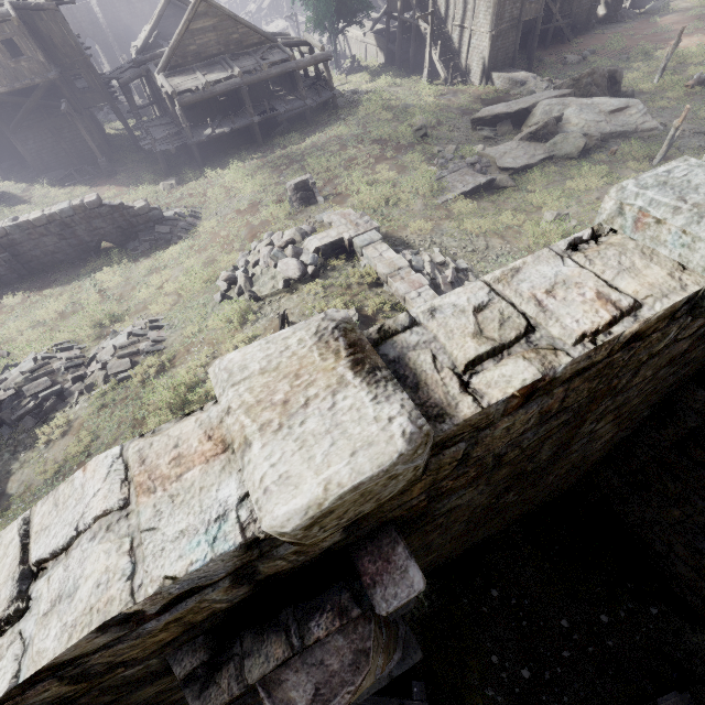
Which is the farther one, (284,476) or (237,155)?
(237,155)

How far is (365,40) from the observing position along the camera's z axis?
1497 inches

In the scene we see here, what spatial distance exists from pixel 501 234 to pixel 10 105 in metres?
33.3

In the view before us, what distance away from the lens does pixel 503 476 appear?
2.79m

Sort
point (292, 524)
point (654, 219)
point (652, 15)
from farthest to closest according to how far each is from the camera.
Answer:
1. point (652, 15)
2. point (654, 219)
3. point (292, 524)

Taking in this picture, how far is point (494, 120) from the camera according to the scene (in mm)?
21906

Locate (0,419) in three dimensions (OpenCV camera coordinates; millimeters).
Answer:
(-11108, 2103, 11125)

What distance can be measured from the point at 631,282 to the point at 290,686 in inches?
103

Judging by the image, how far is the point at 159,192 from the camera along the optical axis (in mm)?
22812

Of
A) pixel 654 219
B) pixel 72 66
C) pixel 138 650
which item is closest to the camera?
pixel 138 650

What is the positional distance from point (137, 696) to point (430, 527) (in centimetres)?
214

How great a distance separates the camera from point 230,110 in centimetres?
2603

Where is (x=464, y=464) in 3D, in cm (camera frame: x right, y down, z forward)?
(61, 61, 192)

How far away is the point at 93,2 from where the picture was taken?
43656mm

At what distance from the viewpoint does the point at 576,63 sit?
3075 cm

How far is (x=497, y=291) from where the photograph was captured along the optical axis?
5.94ft

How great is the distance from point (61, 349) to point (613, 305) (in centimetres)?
1665

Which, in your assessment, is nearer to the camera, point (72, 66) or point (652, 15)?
point (72, 66)

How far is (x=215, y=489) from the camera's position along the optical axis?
135 centimetres

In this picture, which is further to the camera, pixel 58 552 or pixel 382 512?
pixel 382 512

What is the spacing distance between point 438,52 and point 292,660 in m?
39.5

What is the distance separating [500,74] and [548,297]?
36.1 meters

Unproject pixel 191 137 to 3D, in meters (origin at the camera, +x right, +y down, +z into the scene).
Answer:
(-10.97, -14.63, 23.95)
